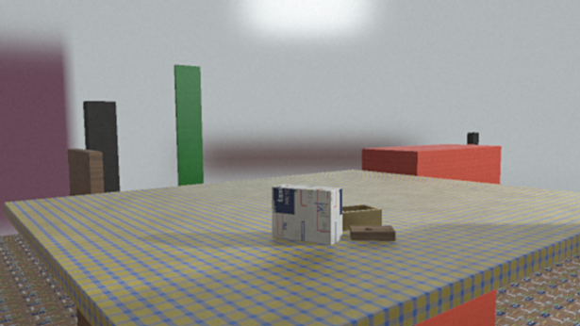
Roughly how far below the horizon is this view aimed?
5 deg.
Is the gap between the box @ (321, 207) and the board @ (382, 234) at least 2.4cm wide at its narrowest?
No.
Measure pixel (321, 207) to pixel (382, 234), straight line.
10.4cm.
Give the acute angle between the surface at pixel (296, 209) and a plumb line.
0 deg.
